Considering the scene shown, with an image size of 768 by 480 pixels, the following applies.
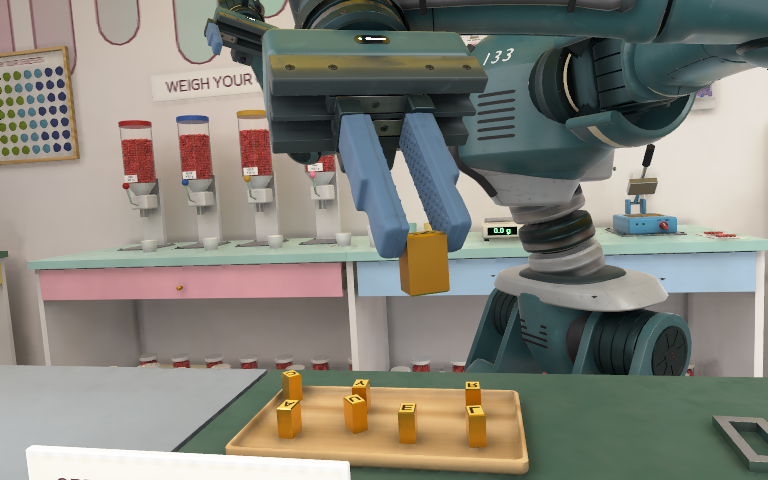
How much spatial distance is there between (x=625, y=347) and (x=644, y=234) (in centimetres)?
115.1

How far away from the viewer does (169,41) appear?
2.412 m

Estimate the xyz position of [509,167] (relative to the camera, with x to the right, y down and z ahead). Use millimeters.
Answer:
(178, -103, 749)

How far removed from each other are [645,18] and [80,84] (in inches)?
110.70

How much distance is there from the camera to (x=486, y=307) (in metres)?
1.036

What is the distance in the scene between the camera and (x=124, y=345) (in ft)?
8.094

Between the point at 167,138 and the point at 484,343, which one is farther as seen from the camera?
the point at 167,138

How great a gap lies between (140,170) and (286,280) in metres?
0.907

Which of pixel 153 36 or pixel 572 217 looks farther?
pixel 153 36

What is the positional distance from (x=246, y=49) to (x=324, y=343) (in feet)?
5.597

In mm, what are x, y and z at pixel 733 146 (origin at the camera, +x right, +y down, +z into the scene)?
(1338, -358, 2016)

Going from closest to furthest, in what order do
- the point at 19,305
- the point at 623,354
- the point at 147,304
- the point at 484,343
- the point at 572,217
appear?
the point at 623,354
the point at 572,217
the point at 484,343
the point at 147,304
the point at 19,305

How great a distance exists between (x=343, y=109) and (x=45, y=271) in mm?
2164

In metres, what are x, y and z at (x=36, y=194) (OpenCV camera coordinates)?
(-1.738, -0.228, 2.635)

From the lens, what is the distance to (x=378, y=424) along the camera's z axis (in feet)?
1.476

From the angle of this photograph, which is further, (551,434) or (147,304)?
(147,304)

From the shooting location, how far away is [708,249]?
1532 mm

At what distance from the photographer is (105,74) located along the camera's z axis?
2492 millimetres

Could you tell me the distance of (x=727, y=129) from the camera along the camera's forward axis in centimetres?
201.4

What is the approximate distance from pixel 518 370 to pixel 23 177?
2.708 meters

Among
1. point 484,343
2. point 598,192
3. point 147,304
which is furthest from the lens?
point 147,304

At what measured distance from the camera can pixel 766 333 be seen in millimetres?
2063

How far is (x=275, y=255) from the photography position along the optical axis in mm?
1792
